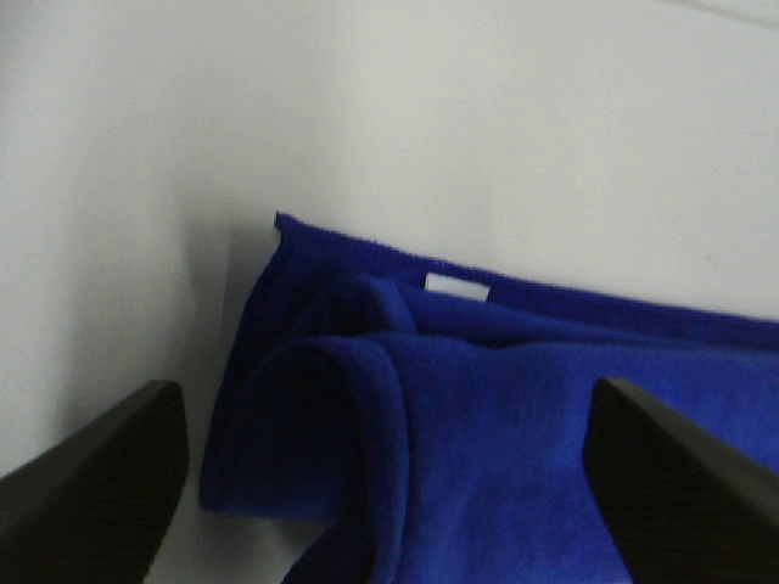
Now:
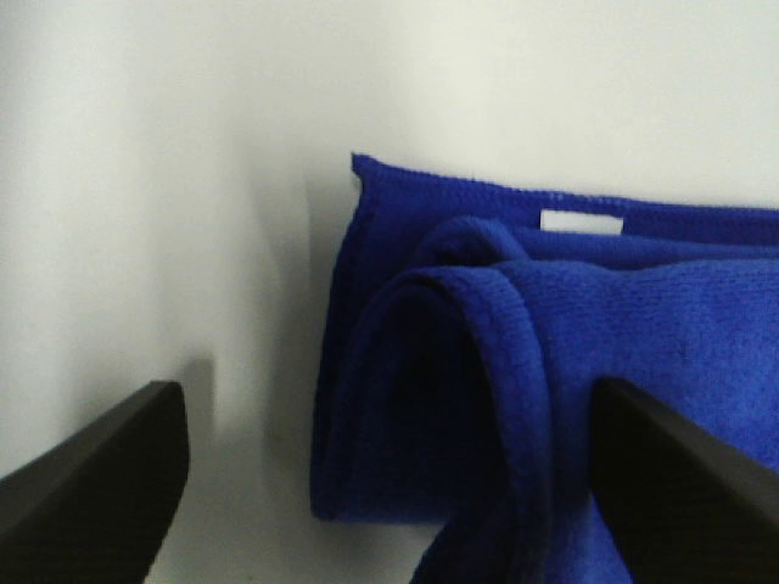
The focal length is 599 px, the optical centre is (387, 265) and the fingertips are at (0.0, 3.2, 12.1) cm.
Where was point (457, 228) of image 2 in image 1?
[354, 283]
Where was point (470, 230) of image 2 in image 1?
[364, 287]
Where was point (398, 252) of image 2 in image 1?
[303, 291]
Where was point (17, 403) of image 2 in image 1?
out of view
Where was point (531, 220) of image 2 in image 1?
[418, 281]
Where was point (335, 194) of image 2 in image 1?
[256, 238]
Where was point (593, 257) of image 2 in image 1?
[460, 322]
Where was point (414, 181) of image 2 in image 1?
[326, 238]
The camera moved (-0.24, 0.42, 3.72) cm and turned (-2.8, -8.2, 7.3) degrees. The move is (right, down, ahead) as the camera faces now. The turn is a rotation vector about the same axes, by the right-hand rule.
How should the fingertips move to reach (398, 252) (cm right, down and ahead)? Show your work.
In image 1: (303, 291)
Lens distortion: small
With the camera's turn undone = (303, 291) rotated by (2.8, 8.2, -7.3) degrees = (391, 267)
Shift in y = 267 - 252 = 15 px
Pixels from centre = 267 - 265 = 2 px
Depth = (focal length * move down - pixels from centre * move ahead) / shift = (599 * 0.42 - 2 * 3.72) / 15 = (251.58 - 7.44) / 15 = 244.14 / 15 = 16.3 cm
Right of the camera = (x - centre x) * depth / focal length = (398 - 387) * 16.3 / 599 = 0.3 cm
Down from the camera = (y - centre y) * depth / focal length = (252 - 265) * 16.3 / 599 = -0.4 cm
From the fingertips = (right, down, depth) - fingertips = (0.3, -0.4, 16.3) - (0.0, 3.2, 12.1) = (0.3, -3.6, 4.2) cm
If I closed now, would that point be between the fingertips? no
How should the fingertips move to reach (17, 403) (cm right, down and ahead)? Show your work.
In image 1: out of view, so can't triangulate
Depth by eye ≈ 14.6 cm
Right of the camera = (x - centre x) * depth / focal length = (17 - 387) * 14.6 / 599 = -9.0 cm
Down from the camera = (y - centre y) * depth / focal length = (403 - 265) * 14.6 / 599 = 3.4 cm
From the fingertips = (right, down, depth) - fingertips = (-9.0, 3.4, 14.6) - (0.0, 3.2, 12.1) = (-9.0, 0.2, 2.5) cm
If I closed now, would that point be between the fingertips? no
